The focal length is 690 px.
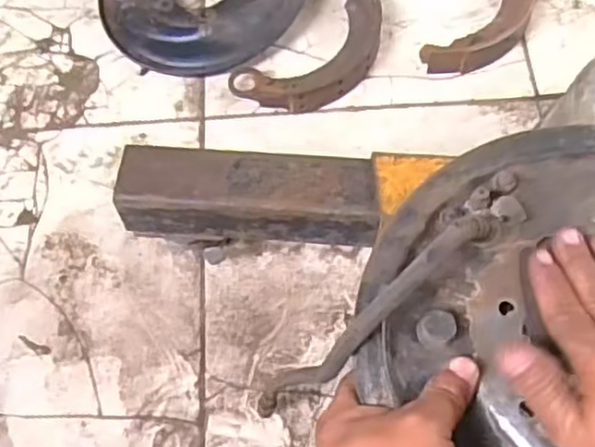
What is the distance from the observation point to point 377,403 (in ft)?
1.23

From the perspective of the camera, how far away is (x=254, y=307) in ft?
2.39

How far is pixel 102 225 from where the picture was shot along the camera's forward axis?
777 millimetres

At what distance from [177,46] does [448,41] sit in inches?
13.04

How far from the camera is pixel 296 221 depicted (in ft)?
1.99

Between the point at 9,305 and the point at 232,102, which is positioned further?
the point at 232,102

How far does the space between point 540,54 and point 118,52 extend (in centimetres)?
52.1

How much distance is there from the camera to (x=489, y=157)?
1.396ft

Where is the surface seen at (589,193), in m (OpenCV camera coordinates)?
(0.175, -0.018, 0.424)

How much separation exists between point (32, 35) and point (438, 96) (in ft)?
1.71

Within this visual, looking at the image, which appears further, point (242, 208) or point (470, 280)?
point (242, 208)

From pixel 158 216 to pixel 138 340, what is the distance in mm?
158

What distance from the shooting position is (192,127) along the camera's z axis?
32.99 inches

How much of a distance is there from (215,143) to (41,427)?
367mm

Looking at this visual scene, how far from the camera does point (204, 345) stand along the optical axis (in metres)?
0.71

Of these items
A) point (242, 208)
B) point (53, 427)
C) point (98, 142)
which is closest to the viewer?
point (242, 208)

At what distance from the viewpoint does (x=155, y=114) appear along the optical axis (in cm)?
84.5

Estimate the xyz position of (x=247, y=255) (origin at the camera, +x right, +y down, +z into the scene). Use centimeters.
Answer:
(-5.5, 3.5, 75.7)

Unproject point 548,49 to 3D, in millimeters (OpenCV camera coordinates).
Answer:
(307, -212, 872)

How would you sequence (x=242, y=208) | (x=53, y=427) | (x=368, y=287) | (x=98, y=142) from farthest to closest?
1. (x=98, y=142)
2. (x=53, y=427)
3. (x=242, y=208)
4. (x=368, y=287)

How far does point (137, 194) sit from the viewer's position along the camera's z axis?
0.61 m

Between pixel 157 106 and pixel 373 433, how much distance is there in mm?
597

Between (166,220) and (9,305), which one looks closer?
(166,220)
